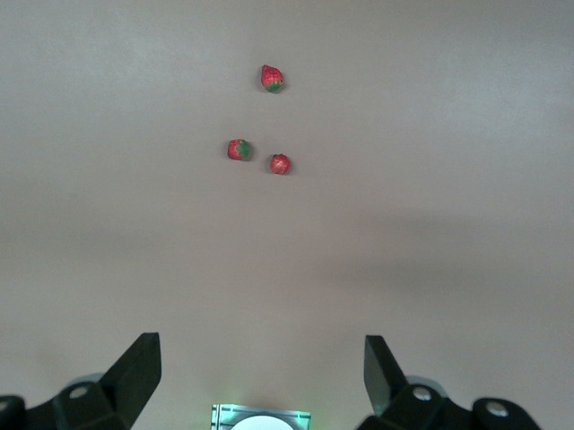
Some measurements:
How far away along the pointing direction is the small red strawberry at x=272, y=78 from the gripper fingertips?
36.4 cm more.
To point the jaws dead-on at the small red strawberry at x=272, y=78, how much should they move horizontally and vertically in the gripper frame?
Move the gripper 1.0 cm to the left and 21.9 cm up.
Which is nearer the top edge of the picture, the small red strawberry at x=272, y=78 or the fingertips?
The small red strawberry at x=272, y=78 is nearer the top of the picture than the fingertips.
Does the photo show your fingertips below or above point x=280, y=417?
The fingertips appear above point x=280, y=417 in the photo.
